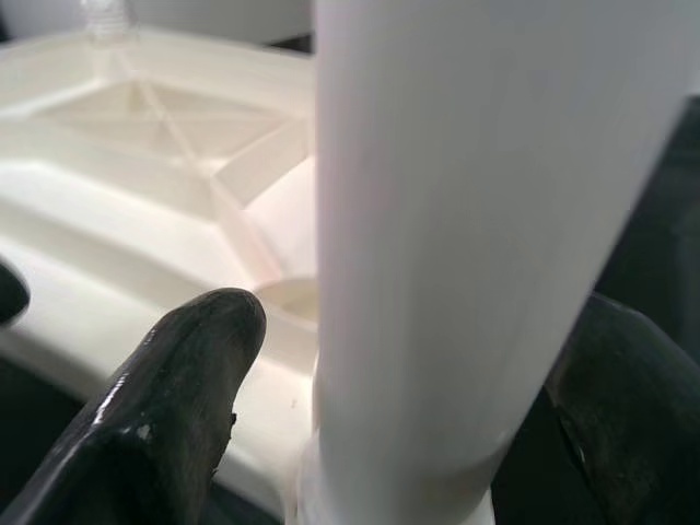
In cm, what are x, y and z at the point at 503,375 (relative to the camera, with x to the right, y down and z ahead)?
(2.2, 1.7, 6.4)

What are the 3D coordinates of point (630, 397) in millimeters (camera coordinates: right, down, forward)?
(43, 21, 67)

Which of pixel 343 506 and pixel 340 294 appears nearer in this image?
pixel 340 294

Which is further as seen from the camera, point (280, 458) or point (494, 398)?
point (280, 458)

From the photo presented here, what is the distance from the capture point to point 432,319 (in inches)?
2.15

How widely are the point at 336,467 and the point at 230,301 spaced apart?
3.7cm

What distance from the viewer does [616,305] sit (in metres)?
0.075

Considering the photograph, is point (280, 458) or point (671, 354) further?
point (280, 458)

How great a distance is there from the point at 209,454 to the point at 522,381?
0.049m

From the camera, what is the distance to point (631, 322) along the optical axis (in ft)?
0.233

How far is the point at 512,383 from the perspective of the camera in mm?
66

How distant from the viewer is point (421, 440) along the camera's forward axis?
67 mm

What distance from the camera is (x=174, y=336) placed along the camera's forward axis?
0.227ft

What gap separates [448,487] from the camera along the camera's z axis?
75 mm

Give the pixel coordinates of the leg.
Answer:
(471, 219)

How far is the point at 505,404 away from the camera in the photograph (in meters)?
0.069

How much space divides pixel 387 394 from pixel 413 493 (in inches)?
0.99
